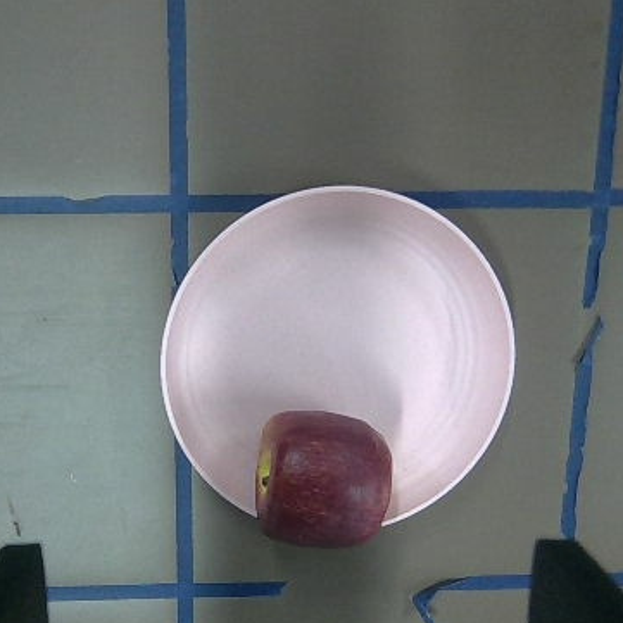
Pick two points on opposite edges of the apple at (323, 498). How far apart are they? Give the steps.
Real span ≈ 7.0 cm
Edges: (320, 546), (329, 413)
Span in the image = sqrt((329 - 320)^2 + (546 - 413)^2) = 133 px
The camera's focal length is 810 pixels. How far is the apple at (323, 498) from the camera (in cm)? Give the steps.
Distance from the camera = focal length * real span / span in the image = 810 * 7.0 / 133 = 42.6 cm
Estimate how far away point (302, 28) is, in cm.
43.7
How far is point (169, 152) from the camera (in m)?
0.45
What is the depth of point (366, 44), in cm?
44.0
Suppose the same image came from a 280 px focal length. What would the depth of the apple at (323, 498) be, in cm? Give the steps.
Distance from the camera = focal length * real span / span in the image = 280 * 7.0 / 133 = 14.7 cm
